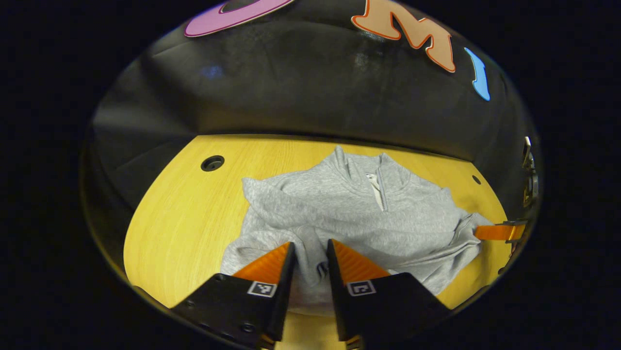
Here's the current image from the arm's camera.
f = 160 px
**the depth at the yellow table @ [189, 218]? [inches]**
approx. 6.7in

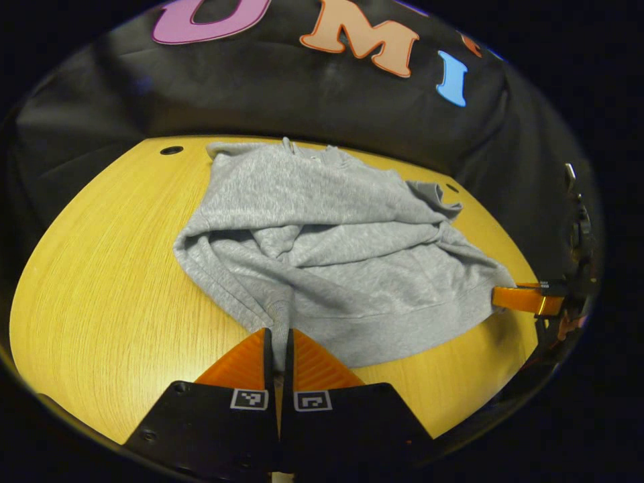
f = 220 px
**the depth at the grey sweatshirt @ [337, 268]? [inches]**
approx. 8.7in

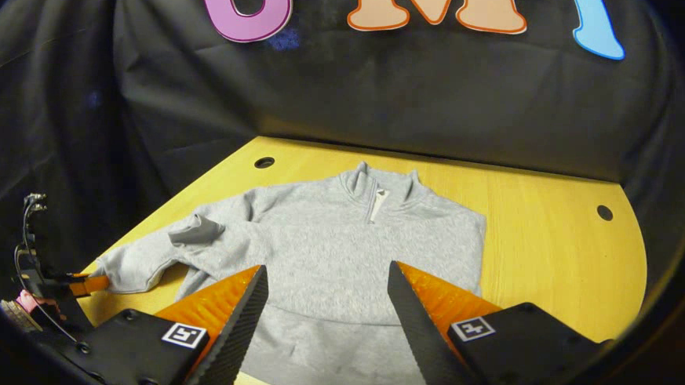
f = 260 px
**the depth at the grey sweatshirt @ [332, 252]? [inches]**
approx. 14.3in

